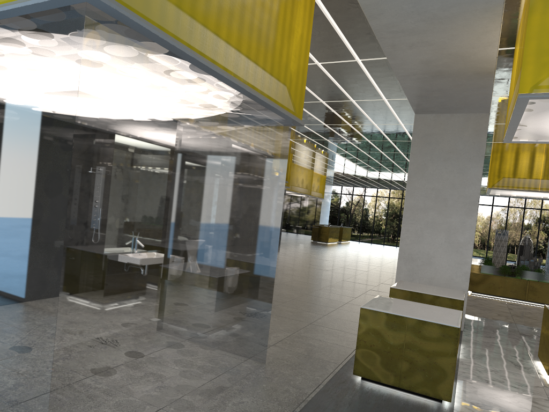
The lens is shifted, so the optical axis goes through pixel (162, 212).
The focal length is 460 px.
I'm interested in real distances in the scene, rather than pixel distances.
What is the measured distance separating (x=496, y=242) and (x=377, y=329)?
659 inches

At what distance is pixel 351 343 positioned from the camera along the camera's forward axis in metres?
9.09

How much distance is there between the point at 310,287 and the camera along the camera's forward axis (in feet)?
50.6

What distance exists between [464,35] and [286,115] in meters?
3.00

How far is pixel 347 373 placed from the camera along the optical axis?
7321mm

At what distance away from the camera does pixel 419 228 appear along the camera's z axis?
11.9 metres

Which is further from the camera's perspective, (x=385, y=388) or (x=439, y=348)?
(x=385, y=388)

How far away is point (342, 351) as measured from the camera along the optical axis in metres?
8.49

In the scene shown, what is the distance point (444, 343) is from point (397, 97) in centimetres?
838

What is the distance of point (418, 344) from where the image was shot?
6.53 meters

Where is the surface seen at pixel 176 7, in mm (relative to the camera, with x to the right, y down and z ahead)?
(123, -1859, 4148)

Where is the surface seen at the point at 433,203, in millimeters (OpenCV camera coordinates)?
(6928, -254, 11711)

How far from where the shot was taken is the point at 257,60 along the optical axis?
5670 millimetres

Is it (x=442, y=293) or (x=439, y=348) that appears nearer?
(x=439, y=348)

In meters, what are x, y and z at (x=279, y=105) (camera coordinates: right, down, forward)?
(1.64, -1.50, 6.43)

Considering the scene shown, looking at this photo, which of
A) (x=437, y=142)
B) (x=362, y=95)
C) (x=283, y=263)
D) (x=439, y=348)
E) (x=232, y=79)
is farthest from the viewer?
(x=283, y=263)

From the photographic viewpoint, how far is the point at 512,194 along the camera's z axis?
19000 mm

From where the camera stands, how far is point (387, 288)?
17.1m

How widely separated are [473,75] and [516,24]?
1172 mm

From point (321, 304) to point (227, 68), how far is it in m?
9.49

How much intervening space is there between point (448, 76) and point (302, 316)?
596 centimetres

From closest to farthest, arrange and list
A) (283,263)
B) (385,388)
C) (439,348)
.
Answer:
(439,348)
(385,388)
(283,263)

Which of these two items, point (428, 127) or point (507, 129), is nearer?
point (507, 129)
